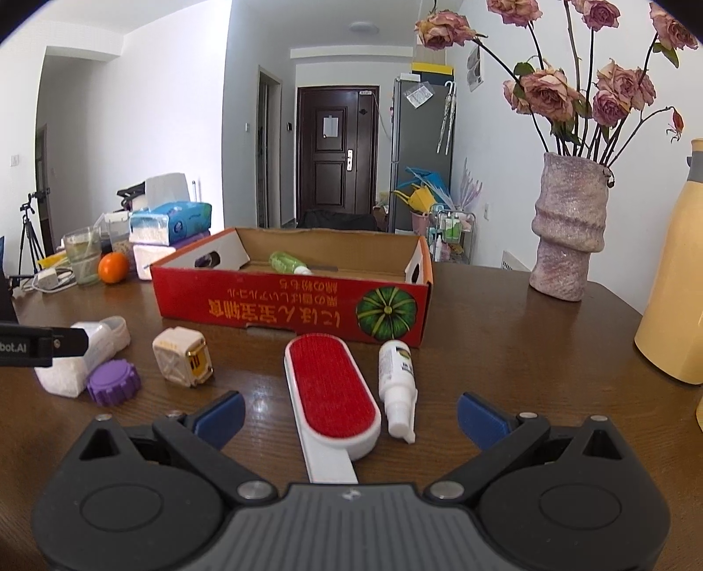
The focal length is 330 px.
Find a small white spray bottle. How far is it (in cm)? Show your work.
Pixel: (398, 387)
Edges: (378, 392), (417, 392)
Apparent size = 417 - 378 = 39 px
Real size ~ 3.0 cm
Distance from the camera = focal length * real size / apparent size = 330 * 3.0 / 39 = 25.4 cm
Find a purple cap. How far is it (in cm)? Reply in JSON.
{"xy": [113, 381], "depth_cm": 22.9}
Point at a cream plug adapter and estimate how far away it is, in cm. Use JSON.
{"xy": [182, 357], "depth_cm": 24.4}
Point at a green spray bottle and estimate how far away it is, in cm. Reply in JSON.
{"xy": [288, 262], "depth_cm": 49.4}
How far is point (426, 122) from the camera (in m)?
2.54
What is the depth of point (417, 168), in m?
2.75
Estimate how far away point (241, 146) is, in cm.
277.4
